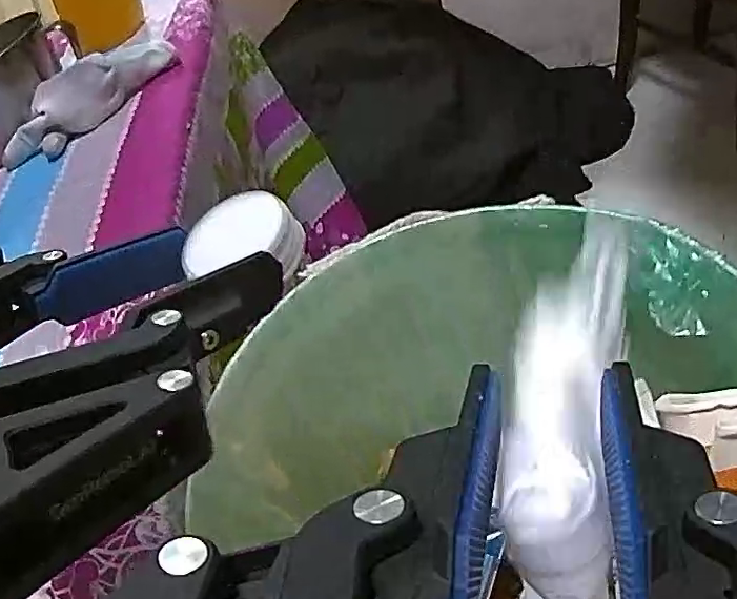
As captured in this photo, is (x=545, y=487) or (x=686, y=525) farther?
(x=545, y=487)

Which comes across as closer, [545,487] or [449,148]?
[545,487]

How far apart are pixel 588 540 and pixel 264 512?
0.640 ft

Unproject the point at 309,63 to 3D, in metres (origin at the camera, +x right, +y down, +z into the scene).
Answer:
(-0.150, -0.518, 1.386)

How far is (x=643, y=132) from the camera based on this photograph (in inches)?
54.41

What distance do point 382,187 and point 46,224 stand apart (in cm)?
87.4

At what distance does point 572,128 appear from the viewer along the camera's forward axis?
1390 millimetres

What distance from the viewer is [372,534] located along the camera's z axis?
0.080 meters

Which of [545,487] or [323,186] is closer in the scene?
[545,487]

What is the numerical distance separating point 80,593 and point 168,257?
0.142 metres

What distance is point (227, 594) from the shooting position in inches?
2.96

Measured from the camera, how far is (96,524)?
10.1 cm

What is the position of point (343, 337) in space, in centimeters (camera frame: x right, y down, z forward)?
(-1.2, 1.8, 30.6)

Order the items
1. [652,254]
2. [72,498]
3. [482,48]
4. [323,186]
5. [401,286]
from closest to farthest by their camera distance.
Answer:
[72,498] < [652,254] < [401,286] < [323,186] < [482,48]

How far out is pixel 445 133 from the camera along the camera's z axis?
1.267m

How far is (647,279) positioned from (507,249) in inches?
2.62

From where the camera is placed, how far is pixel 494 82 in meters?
1.369

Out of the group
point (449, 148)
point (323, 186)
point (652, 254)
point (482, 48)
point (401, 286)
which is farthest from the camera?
point (482, 48)

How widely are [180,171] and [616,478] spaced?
370 mm

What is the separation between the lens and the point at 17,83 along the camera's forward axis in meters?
0.473

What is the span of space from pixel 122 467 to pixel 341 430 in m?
0.216

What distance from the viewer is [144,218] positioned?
14.66 inches

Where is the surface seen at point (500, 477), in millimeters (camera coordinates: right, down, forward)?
(21, 31, 107)
